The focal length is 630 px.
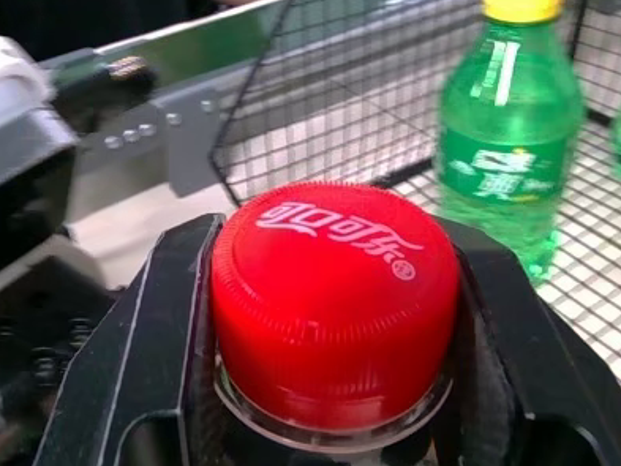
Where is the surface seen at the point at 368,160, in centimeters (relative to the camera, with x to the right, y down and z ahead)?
(3.9, -4.9, 42.3)

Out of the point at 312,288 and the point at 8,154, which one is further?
the point at 8,154

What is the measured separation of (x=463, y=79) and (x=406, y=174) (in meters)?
0.145

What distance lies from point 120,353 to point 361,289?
27 mm

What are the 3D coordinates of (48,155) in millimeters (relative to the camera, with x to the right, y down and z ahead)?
(-49, -14, 112)

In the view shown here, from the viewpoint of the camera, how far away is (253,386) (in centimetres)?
7.4

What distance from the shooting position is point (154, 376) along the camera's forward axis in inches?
2.43

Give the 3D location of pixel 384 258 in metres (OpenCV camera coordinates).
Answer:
(0.009, 0.003, 0.075)

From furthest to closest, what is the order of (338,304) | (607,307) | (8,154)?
(607,307) > (8,154) > (338,304)

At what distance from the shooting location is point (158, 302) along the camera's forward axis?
71 mm

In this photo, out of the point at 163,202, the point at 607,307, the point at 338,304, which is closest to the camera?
the point at 338,304

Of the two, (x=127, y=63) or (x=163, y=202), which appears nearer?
(x=127, y=63)

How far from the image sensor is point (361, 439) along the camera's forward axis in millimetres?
78

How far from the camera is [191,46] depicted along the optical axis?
0.375m

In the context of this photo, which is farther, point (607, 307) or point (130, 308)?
point (607, 307)

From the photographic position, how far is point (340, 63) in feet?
1.449

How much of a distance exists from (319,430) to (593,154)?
15.31 inches

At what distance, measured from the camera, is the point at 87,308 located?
14.2 centimetres

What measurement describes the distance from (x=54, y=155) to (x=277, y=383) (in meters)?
0.069

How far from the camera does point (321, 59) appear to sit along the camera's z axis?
16.84 inches

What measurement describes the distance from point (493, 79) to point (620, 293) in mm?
135

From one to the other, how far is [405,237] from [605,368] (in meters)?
0.025

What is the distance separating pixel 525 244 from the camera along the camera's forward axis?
0.970 ft
